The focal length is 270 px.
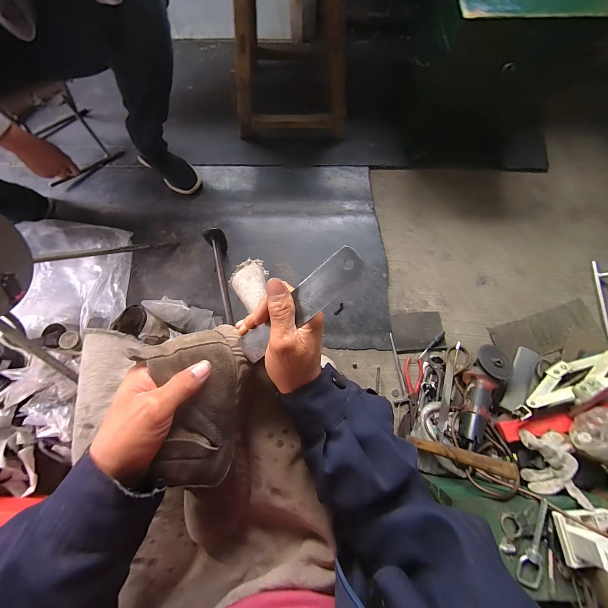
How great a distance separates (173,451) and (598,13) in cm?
104.8

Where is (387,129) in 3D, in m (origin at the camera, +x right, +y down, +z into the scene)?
(0.266, -0.552, 0.857)

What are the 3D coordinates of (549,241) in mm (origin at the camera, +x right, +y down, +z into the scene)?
(721, -182, 793)

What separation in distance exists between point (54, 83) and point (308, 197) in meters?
0.69

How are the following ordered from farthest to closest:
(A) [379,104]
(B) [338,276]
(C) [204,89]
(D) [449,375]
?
1. (C) [204,89]
2. (A) [379,104]
3. (D) [449,375]
4. (B) [338,276]

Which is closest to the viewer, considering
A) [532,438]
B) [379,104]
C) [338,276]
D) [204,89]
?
[338,276]

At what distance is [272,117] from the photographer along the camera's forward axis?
2.802ft

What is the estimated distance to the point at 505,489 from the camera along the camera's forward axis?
1.759ft

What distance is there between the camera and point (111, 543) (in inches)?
7.74

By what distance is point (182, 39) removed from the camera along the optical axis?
98.1 centimetres

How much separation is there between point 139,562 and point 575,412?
79.5 centimetres

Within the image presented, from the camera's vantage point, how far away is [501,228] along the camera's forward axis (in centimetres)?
83.5

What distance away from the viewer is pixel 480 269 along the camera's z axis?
80.1 cm

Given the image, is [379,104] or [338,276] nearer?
[338,276]

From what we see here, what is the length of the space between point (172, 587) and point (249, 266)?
1.326 feet

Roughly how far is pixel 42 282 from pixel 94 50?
1.909 ft

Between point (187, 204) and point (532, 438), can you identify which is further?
point (187, 204)

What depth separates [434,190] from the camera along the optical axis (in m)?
0.87

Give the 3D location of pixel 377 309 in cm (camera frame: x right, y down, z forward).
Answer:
(21.6, 1.6, 79.1)

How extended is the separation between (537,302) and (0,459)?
1354 millimetres

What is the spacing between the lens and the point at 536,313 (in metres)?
0.75

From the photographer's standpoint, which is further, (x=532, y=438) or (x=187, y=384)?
(x=532, y=438)

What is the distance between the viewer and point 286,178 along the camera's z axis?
2.949ft
